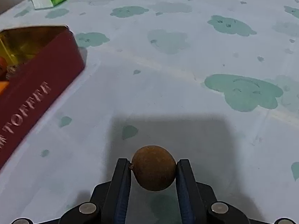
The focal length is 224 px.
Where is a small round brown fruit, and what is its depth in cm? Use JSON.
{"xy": [154, 168], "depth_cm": 11.5}
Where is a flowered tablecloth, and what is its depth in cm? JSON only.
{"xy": [227, 37], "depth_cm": 23.9}
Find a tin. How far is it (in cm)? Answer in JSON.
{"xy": [9, 116], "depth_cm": 15.9}
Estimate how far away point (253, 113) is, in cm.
16.1
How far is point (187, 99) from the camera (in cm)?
18.1
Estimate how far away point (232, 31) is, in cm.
24.6
